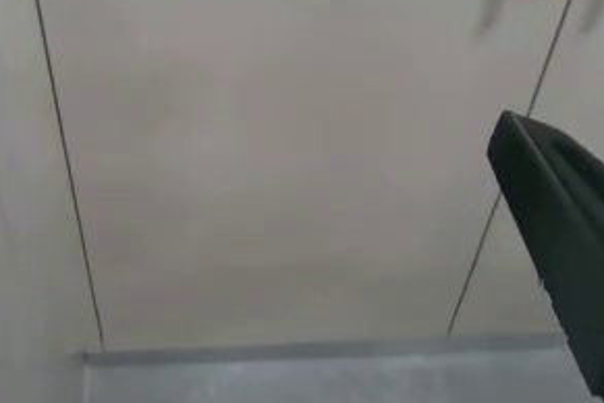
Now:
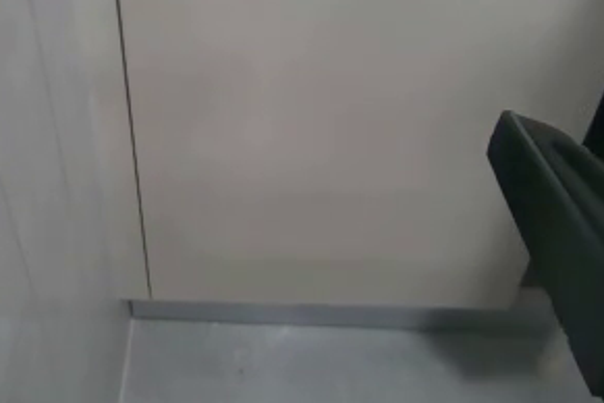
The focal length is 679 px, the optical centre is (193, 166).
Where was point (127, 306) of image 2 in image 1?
[82, 356]
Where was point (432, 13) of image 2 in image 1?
[350, 82]
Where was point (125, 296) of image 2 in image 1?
[78, 348]
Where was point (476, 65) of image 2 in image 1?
[395, 125]
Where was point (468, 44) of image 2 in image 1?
[385, 107]
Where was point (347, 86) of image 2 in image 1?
[276, 150]
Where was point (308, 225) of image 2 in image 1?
[250, 274]
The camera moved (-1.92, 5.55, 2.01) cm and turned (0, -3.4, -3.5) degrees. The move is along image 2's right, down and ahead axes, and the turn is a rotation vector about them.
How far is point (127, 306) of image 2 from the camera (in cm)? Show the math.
Same point in image 1: (82, 356)
Lens distortion: small
Without the rotation = (82, 356) rotated by (0, 3.4, 3.5) degrees = (112, 349)
Shift in y = 349 − 306 = 43 px
Pixels from centre = 349 − 166 = 183 px
Depth = (focal length × move down − pixels from centre × move ahead) / shift = (679 × 5.55 − 183 × 2.01) / 43 = (3768.45 − 367.83) / 43 = 3400.62 / 43 = 79.1 cm
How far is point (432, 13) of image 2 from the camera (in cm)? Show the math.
Same point in image 1: (350, 82)
Lens distortion: small
Without the rotation = (350, 82) rotated by (0, 3.4, 3.5) degrees = (398, 92)
Shift in y = 92 − 13 = 79 px
Pixels from centre = 92 − 166 = -74 px
Depth = (focal length × move down − pixels from centre × move ahead) / shift = (679 × 5.55 − (-74) × 2.01) / 79 = (3768.45 − (-148.74)) / 79 = 3917.19 / 79 = 49.6 cm
